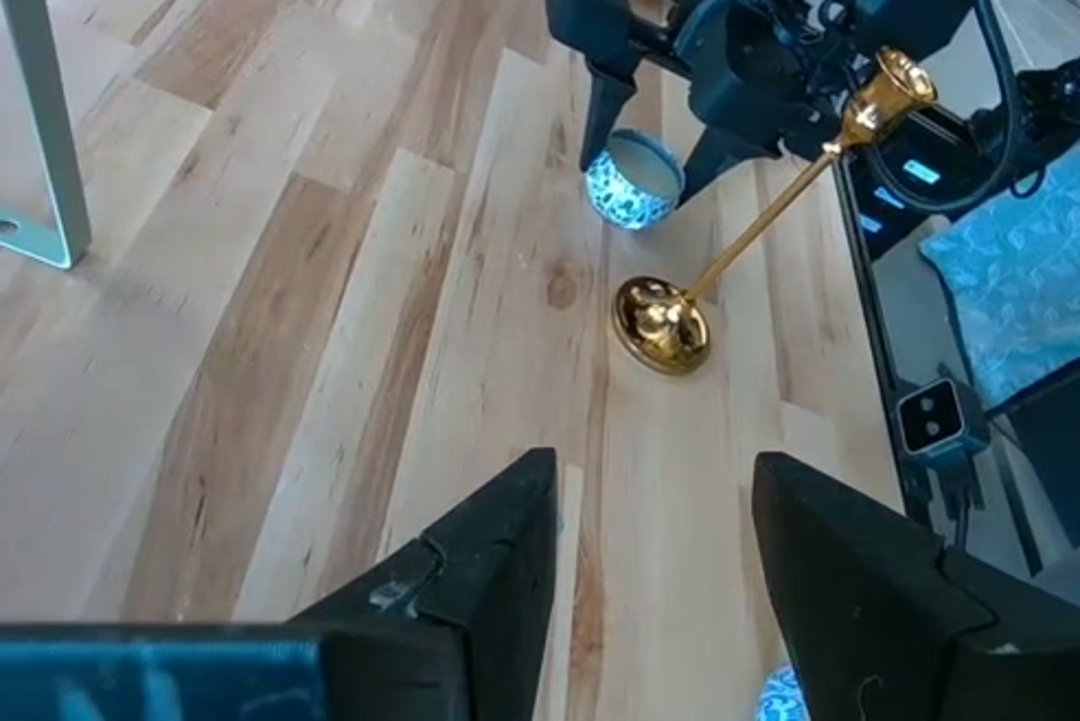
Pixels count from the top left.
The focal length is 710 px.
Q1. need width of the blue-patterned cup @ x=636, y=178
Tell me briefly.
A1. Best guess: 5.6cm.

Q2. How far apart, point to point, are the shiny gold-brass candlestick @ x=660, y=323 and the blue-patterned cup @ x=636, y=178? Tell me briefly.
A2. Around 9.6cm.

